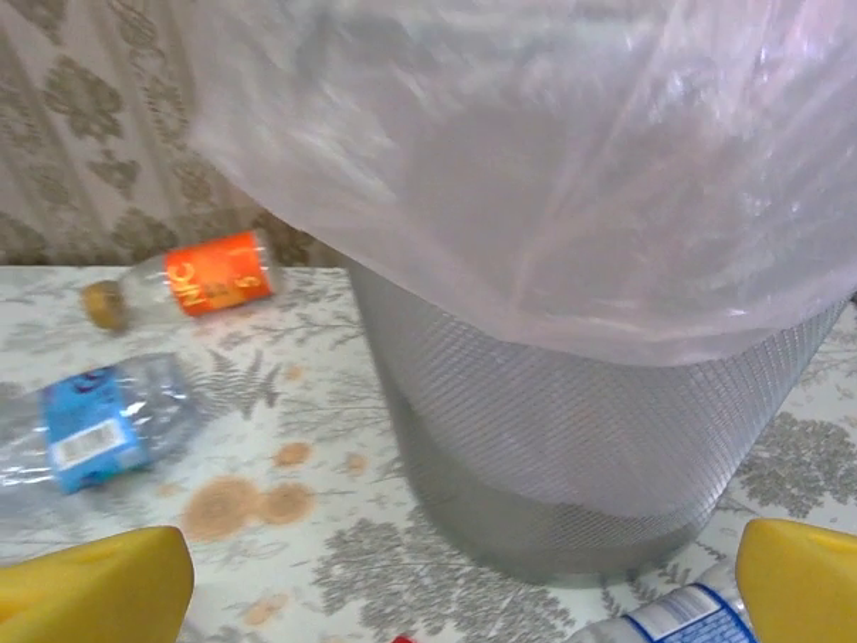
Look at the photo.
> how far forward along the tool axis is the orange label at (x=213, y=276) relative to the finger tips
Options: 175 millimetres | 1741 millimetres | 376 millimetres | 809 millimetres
376 millimetres
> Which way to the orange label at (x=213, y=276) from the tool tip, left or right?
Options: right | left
left
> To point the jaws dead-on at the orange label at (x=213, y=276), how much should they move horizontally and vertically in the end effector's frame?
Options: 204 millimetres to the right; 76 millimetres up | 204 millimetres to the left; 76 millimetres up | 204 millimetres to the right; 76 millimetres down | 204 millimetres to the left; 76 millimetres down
204 millimetres to the left; 76 millimetres down
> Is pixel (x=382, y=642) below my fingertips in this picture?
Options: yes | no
yes
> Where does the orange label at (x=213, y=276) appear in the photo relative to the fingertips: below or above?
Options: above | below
above
